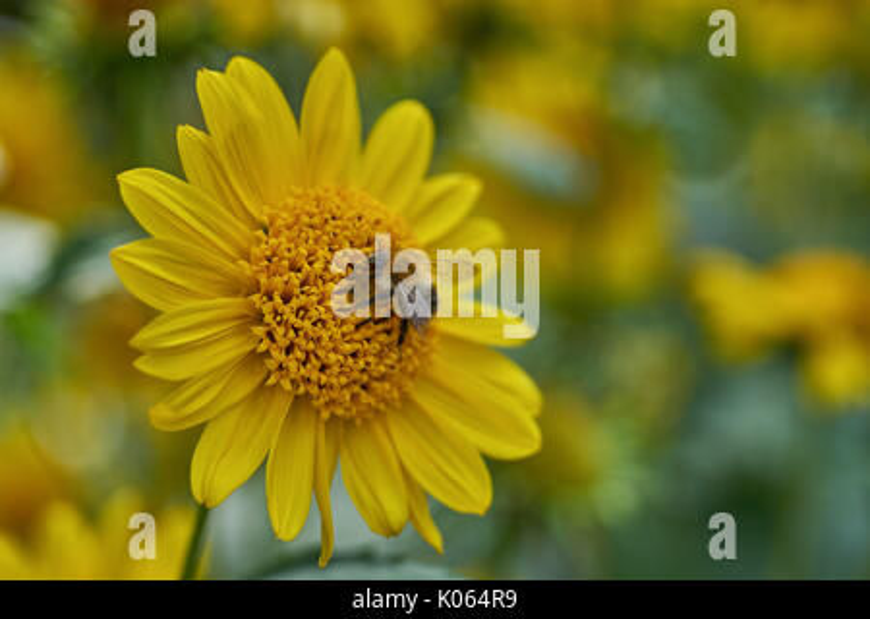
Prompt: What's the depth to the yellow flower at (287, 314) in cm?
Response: 19.2 centimeters

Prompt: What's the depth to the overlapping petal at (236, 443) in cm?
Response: 18.9 centimeters

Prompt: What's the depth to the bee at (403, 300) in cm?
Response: 19.8 centimeters

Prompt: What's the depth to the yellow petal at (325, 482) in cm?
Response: 19.2 centimeters

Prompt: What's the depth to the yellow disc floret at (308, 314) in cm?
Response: 19.3 centimeters

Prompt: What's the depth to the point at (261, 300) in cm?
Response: 19.3 centimeters

